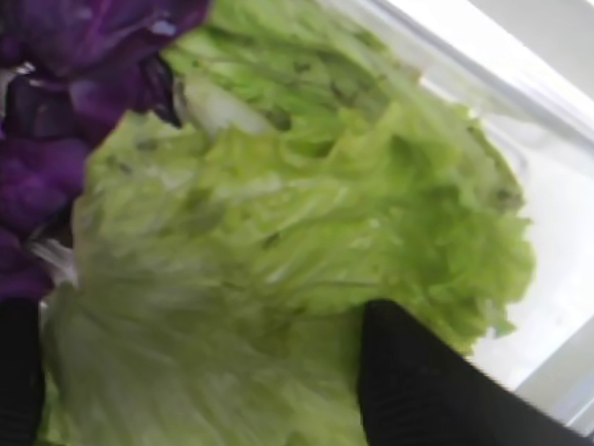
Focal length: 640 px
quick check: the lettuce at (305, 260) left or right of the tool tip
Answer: Right.
